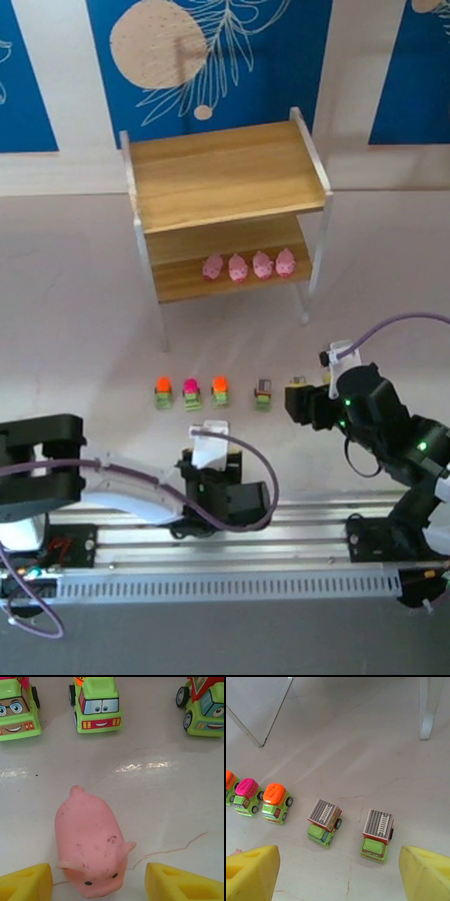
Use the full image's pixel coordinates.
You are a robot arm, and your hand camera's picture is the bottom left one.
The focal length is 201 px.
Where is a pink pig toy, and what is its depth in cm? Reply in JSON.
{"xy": [90, 842], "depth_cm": 8.2}
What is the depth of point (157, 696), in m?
0.152
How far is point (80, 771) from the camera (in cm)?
12.4
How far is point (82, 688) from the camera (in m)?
0.115
